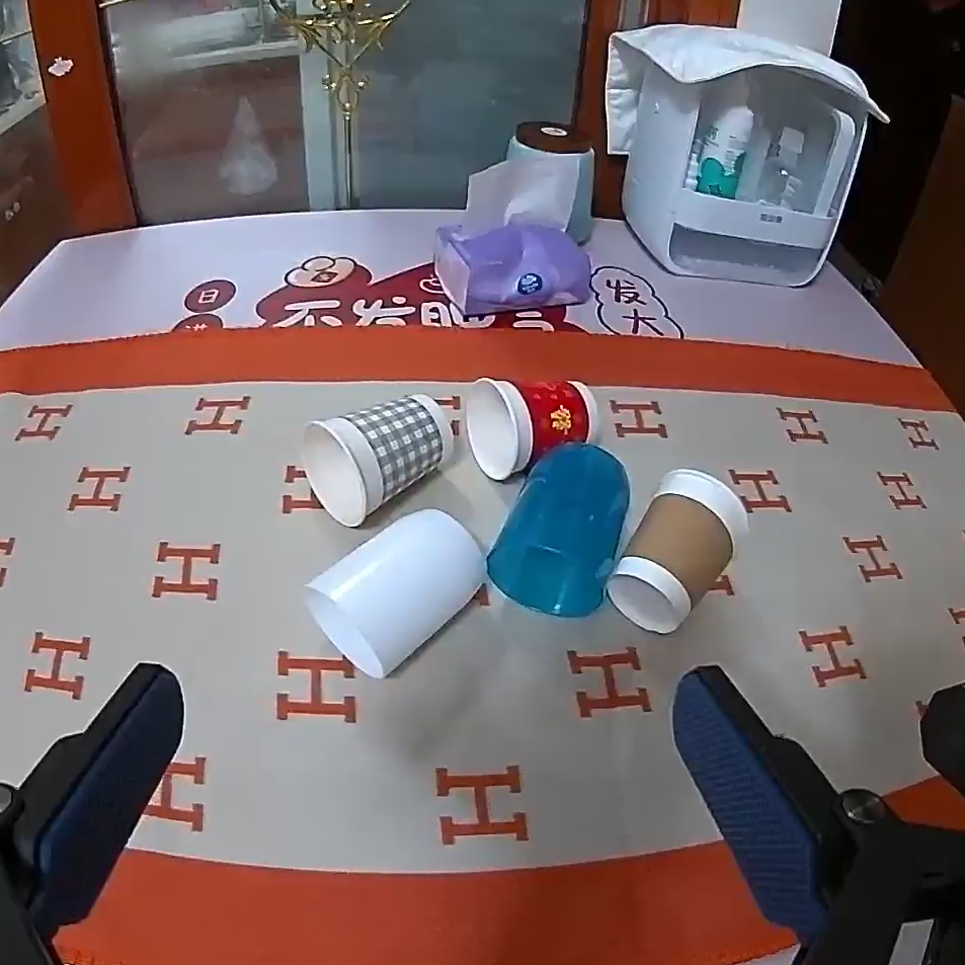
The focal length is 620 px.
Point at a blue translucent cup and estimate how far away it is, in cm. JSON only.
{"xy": [527, 570], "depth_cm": 37.7}
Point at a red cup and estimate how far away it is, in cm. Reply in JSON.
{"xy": [515, 423], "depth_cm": 39.8}
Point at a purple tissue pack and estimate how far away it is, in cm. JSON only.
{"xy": [510, 268], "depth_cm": 55.5}
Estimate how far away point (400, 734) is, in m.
0.33
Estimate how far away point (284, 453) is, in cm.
45.9
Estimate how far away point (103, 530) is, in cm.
40.9
